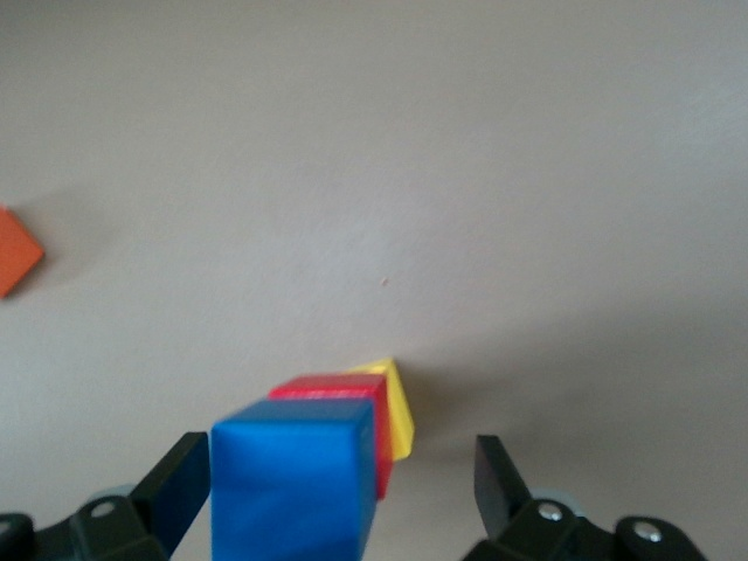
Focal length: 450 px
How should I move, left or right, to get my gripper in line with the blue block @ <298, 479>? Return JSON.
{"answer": "left"}
